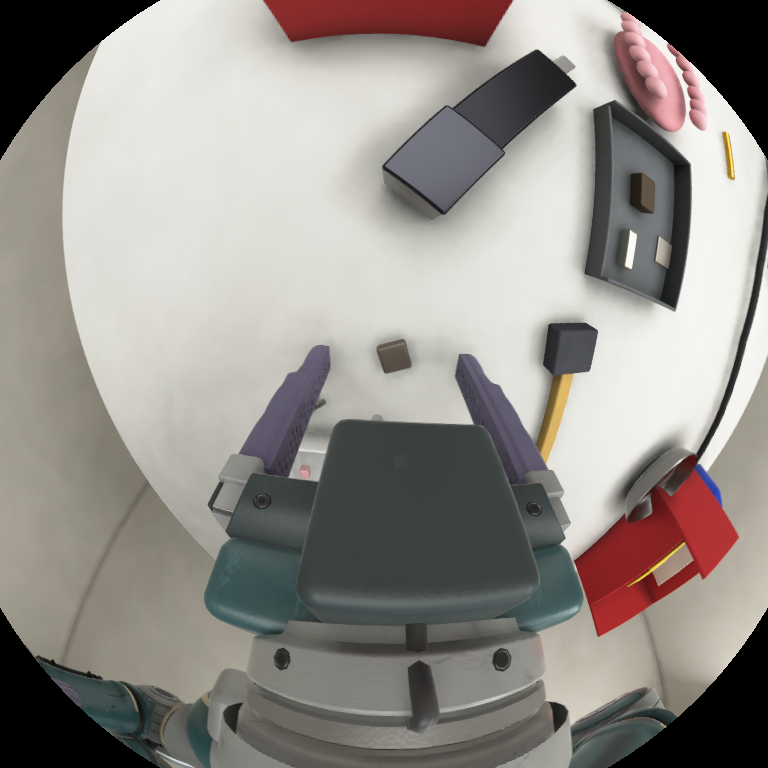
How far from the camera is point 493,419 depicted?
10.6cm

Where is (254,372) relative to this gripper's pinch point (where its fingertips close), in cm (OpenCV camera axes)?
(-10.7, 0.6, 2.4)

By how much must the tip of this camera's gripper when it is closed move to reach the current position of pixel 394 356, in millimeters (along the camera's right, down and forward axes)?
(1, -3, 7)

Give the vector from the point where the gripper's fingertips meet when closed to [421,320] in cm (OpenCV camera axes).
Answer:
(1.8, -2.7, 0.2)

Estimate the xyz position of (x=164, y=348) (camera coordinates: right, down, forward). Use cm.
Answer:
(-19.6, -3.2, 18.2)

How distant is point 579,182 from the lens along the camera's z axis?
0.110 m

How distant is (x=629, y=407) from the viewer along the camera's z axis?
0.202m

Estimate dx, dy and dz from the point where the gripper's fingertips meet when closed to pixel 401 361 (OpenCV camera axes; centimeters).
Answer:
(0.5, 0.0, 0.8)

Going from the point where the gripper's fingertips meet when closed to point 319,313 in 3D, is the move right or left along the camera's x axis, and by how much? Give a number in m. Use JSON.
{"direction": "left", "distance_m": 0.049}

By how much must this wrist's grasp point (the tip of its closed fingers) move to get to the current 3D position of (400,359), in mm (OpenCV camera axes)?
(5, -2, 8)

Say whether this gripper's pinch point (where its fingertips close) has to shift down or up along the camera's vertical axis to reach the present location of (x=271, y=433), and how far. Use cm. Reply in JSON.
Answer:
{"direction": "down", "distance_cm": 3.2}

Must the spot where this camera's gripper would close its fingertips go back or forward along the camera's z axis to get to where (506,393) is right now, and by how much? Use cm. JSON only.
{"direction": "forward", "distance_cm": 2.8}

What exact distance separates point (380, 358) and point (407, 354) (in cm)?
1.8

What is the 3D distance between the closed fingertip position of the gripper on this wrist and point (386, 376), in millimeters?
26

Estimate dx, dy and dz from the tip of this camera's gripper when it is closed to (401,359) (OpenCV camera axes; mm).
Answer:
(5, -2, 8)

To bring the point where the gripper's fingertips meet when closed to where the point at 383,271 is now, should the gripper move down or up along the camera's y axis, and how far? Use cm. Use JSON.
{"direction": "up", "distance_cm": 5.4}

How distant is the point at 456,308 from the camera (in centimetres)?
16.4

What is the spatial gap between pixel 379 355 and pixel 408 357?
0.75 inches

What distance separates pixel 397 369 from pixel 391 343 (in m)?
0.018

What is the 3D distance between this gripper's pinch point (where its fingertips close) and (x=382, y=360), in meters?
0.011
